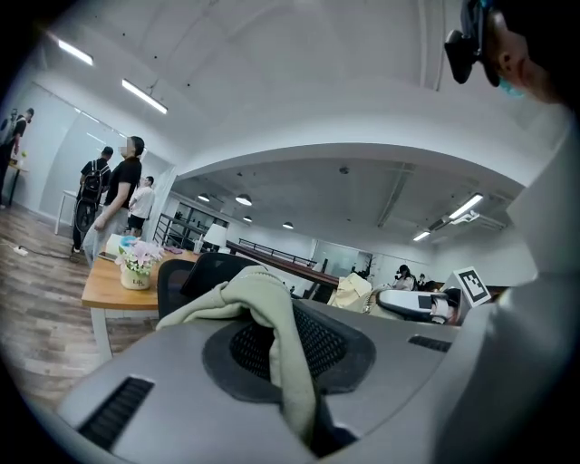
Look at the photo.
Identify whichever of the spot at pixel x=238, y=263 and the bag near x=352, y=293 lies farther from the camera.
the bag near x=352, y=293
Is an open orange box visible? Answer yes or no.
no
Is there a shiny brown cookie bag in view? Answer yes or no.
no
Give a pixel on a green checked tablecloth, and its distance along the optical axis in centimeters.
not in this picture
